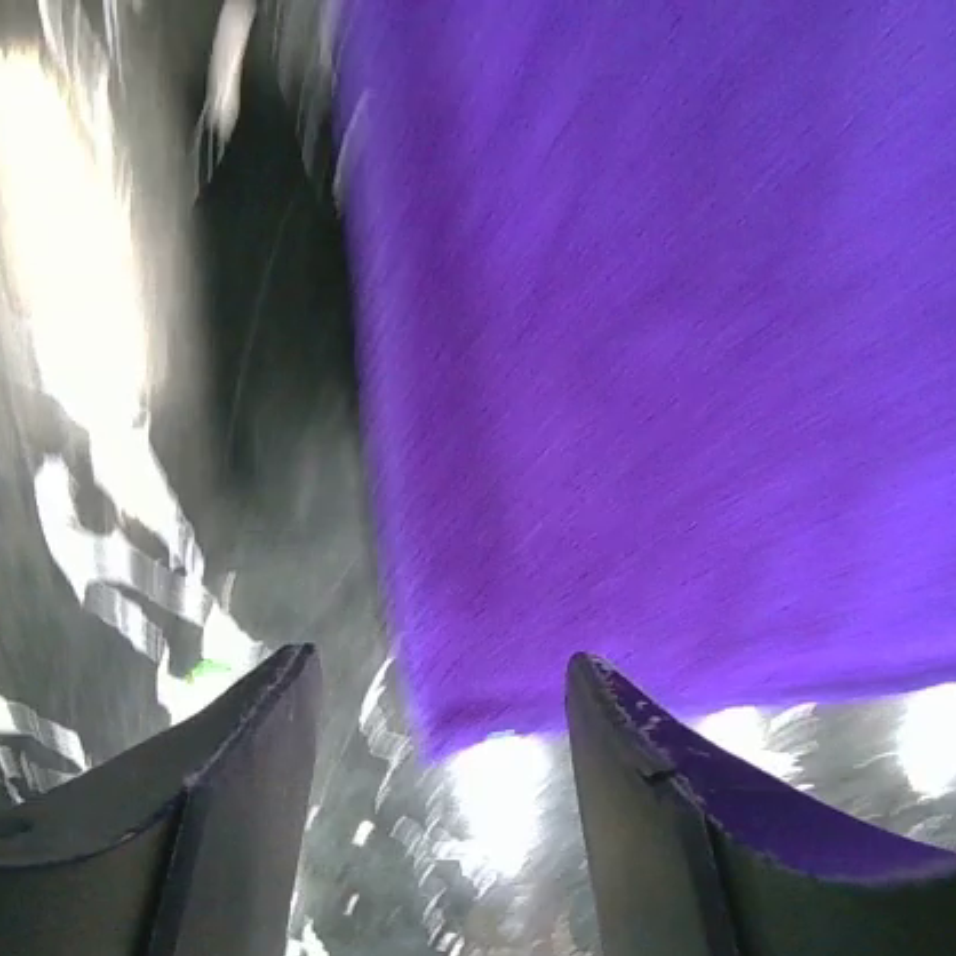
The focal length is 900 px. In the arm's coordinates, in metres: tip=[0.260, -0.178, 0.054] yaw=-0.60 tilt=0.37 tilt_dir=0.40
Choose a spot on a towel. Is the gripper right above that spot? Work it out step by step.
Towel: pixel (767, 319)
Where the gripper would land: (405, 547)
Offset right in the picture ≈ 0.072 m
Offset up in the picture ≈ 0.044 m
Picture right, in the arm's axes = (cos(yaw), sin(yaw)) = (cos(-0.60), sin(-0.60)) = (0.825, -0.565)
Picture up, in the arm's axes = (-sin(yaw), cos(yaw)) = (0.565, 0.825)
Move = offset right * picture right + offset up * picture up = 0.072 * (0.825, -0.565) + 0.044 * (0.565, 0.825) = (0.084, -0.004) m
New position = tip + move = (0.260, -0.178) + (0.084, -0.004) = (0.344, -0.182) m
Length of the move = sqrt(0.084^2 + (-0.004)^2) = 0.084 m
Lined up (within 0.02 m)? 0.084 >= 0.02, so no
